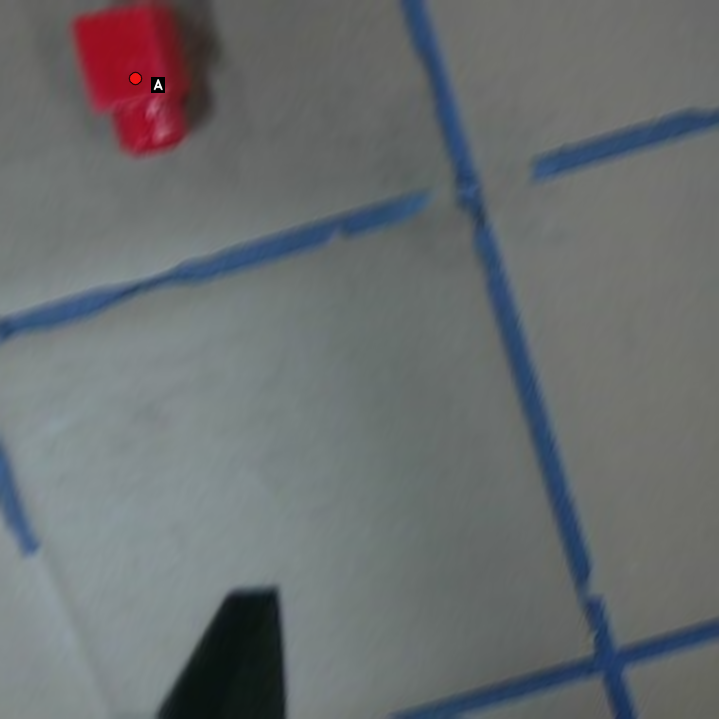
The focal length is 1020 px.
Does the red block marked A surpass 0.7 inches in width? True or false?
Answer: true
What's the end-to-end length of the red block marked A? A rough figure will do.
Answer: 2 inches
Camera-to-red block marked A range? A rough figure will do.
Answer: 16 inches
